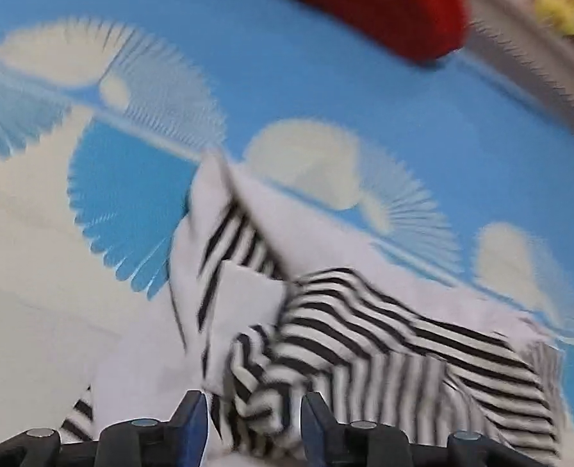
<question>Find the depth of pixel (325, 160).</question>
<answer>53.5 cm</answer>
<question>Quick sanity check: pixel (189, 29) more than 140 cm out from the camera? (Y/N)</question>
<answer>N</answer>
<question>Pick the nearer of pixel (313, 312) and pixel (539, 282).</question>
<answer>pixel (313, 312)</answer>
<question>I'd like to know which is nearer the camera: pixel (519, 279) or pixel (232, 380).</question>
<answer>pixel (232, 380)</answer>
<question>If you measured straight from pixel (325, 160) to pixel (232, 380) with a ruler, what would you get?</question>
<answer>29.5 cm</answer>
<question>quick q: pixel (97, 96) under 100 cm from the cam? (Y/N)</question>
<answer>Y</answer>
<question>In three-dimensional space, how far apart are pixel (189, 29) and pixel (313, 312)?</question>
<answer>41.4 cm</answer>
